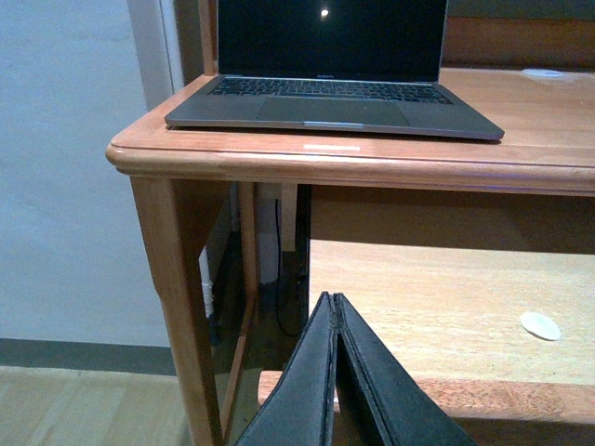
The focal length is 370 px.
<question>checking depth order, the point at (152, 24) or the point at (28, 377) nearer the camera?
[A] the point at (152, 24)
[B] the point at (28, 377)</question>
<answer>A</answer>
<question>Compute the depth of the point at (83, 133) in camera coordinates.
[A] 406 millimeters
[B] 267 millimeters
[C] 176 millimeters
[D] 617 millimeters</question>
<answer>D</answer>
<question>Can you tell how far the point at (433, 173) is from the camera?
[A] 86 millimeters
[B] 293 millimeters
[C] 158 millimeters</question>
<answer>B</answer>
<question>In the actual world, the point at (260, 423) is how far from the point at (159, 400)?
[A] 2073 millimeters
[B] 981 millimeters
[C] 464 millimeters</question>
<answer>B</answer>
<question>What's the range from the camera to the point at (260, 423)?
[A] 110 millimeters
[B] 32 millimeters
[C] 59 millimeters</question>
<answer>C</answer>
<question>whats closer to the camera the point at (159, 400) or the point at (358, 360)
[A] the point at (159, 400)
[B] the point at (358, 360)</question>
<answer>B</answer>
